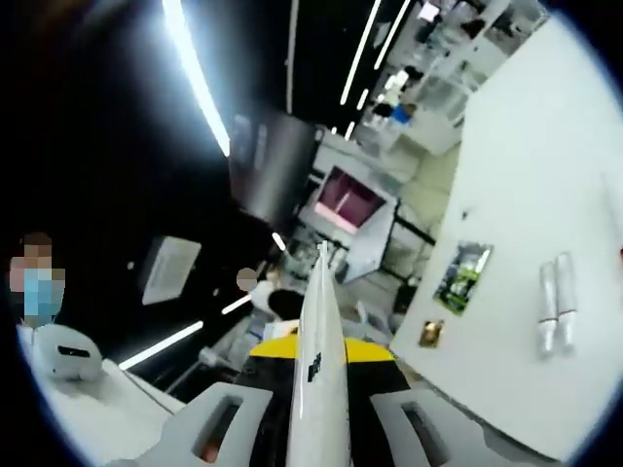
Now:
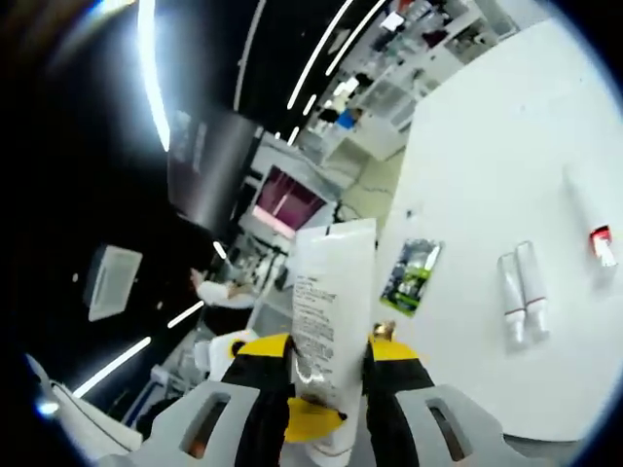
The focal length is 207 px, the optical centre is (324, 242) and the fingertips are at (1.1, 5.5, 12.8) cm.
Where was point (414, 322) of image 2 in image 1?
[461, 322]
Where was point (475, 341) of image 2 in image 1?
[510, 346]
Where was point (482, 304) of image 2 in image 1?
[521, 310]
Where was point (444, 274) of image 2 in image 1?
[491, 278]
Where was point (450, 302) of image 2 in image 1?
[494, 305]
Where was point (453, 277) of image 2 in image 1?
[499, 281]
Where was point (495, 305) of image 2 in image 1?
[533, 312]
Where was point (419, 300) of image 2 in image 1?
[467, 301]
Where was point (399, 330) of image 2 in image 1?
[447, 328]
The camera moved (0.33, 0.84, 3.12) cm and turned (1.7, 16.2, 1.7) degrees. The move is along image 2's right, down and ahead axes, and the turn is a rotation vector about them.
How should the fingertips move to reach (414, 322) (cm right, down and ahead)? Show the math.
Same point in image 1: (461, 322)
Lens distortion: too large to triangulate
Depth by eye: about 31.4 cm
Right of the camera: about 15.5 cm
Down from the camera: about 13.8 cm
From the fingertips = (right, down, depth) - fingertips = (15.5, 13.8, 31.4) - (1.1, 5.5, 12.8) = (14.4, 8.3, 18.6) cm
Would the fingertips close on that exact spot? no
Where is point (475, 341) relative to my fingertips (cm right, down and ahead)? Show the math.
Same point in image 1: (510, 346)
Lens distortion: too large to triangulate
Depth by eye: about 19.4 cm
Right of the camera: about 19.8 cm
Down from the camera: about 13.1 cm
From the fingertips = (right, down, depth) - fingertips = (19.8, 13.1, 19.4) - (1.1, 5.5, 12.8) = (18.7, 7.6, 6.6) cm
Would the fingertips close on that exact spot? no
